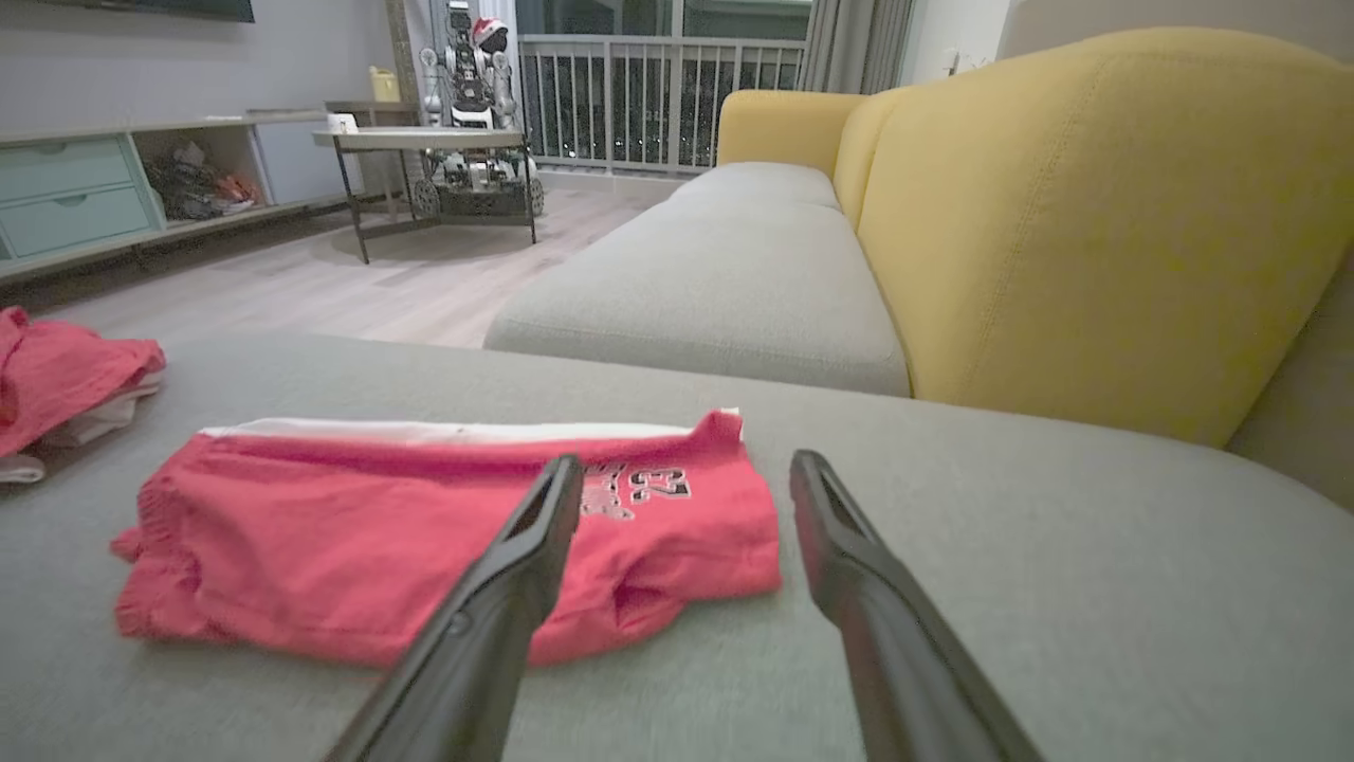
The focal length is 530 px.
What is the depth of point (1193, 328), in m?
0.425
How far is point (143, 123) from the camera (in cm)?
160.9
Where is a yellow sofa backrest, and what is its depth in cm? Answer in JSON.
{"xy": [1097, 188], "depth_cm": 40.9}
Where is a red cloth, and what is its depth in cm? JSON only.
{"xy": [303, 546], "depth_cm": 20.9}
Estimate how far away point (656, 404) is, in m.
0.394
